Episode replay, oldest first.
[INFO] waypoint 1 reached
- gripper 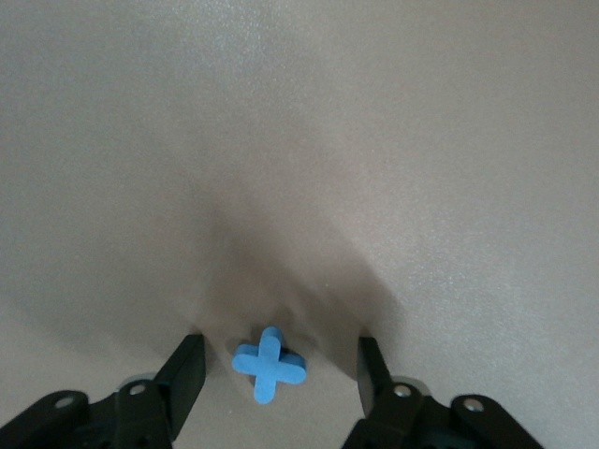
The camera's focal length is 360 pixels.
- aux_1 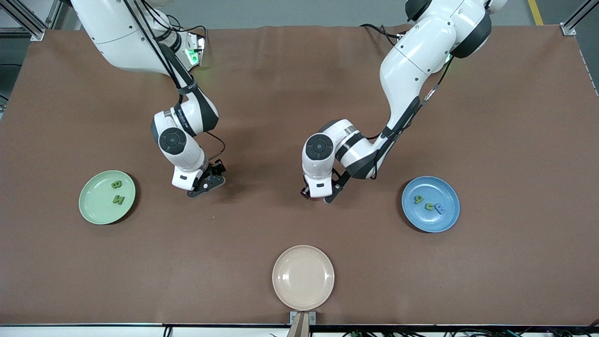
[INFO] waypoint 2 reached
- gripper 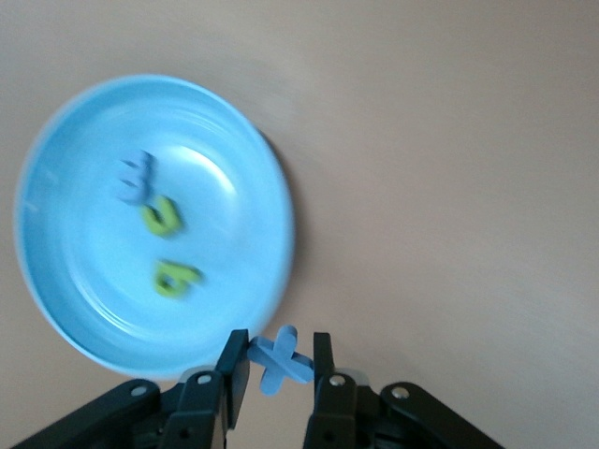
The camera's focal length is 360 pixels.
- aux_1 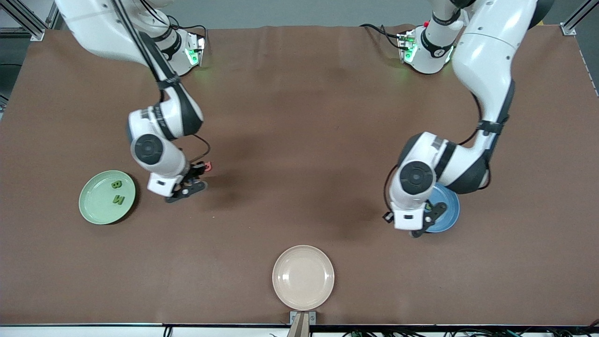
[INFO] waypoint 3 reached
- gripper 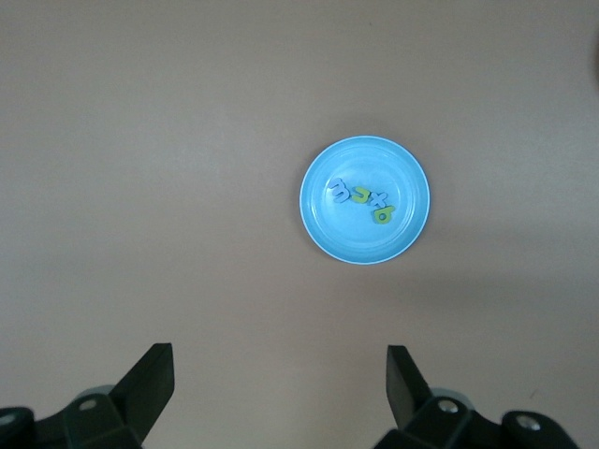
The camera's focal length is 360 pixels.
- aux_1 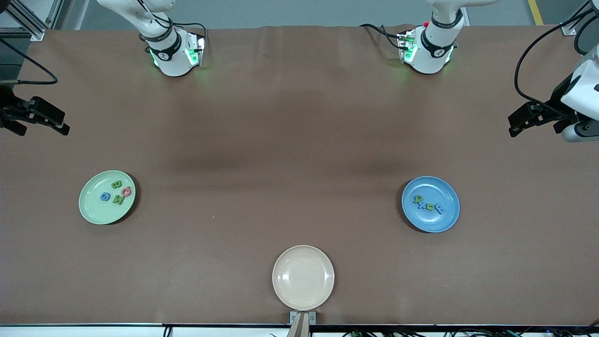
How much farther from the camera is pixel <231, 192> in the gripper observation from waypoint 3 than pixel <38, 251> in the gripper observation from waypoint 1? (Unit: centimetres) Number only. 46.1
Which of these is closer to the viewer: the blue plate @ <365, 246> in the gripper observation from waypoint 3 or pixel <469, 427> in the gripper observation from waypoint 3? pixel <469, 427> in the gripper observation from waypoint 3
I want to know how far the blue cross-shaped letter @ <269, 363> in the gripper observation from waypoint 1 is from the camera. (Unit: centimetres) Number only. 13.9
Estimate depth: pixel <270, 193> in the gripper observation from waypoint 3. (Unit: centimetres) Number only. 59.9
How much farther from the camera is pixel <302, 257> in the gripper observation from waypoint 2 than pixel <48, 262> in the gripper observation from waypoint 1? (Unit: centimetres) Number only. 10.3
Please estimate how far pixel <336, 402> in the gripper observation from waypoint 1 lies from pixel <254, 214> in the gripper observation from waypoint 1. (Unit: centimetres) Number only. 8.6
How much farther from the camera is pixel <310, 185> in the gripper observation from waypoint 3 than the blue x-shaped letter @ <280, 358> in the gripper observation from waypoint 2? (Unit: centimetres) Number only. 42.2
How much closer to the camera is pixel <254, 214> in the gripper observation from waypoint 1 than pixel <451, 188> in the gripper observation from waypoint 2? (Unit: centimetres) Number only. 9.0
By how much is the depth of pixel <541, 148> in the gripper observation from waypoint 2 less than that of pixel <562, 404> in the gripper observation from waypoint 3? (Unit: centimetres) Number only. 37.5
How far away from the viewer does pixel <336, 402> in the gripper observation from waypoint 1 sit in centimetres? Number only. 15.1
